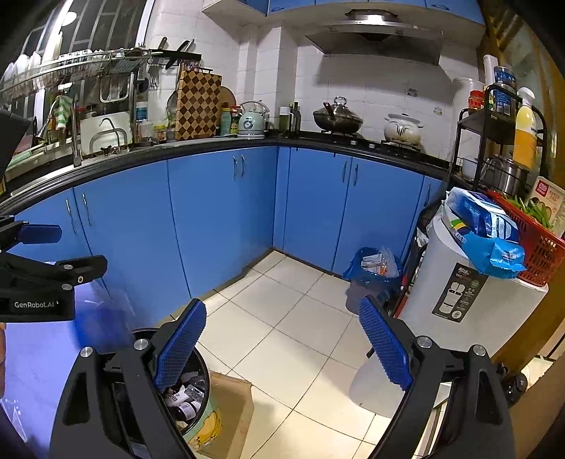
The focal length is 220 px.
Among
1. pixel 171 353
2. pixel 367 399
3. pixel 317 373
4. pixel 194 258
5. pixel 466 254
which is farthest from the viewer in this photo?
pixel 194 258

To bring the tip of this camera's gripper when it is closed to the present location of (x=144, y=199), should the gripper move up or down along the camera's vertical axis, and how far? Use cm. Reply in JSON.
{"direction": "up", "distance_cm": 18.2}

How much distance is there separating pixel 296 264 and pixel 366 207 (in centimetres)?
62.3

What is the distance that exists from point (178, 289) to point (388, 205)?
1108mm

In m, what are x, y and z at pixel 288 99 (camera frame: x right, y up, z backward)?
(0.049, 1.128, -1.474)

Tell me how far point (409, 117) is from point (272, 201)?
1006 millimetres

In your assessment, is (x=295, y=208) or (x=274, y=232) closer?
(x=295, y=208)

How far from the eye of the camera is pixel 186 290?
0.972 metres

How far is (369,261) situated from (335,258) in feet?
1.009

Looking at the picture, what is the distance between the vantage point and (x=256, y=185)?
1.168 m

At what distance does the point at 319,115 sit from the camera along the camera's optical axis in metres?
1.179

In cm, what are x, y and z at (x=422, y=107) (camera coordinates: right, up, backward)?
(96.8, 90.9, -105.0)

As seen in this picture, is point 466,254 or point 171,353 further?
point 466,254

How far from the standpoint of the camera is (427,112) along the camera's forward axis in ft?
3.427

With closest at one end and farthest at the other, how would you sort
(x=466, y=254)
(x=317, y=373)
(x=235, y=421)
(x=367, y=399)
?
(x=466, y=254) → (x=235, y=421) → (x=367, y=399) → (x=317, y=373)

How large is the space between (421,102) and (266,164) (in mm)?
1179

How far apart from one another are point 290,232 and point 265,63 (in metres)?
1.339

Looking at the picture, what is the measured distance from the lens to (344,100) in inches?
44.87

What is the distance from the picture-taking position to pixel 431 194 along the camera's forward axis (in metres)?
0.837

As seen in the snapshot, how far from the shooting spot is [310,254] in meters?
1.393

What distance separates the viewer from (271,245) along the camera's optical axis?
60.23 inches

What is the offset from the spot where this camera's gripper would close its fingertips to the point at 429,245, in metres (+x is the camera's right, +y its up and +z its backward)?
(0.332, 0.024, -0.279)

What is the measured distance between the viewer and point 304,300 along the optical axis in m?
1.161

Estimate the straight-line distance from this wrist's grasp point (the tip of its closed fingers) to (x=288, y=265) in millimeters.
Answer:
1323

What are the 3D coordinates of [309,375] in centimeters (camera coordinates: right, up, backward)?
(11.0, -55.2, -75.3)

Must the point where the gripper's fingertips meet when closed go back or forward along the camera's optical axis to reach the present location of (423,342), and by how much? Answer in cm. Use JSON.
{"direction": "back", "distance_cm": 6.0}

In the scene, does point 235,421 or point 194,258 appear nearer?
point 235,421
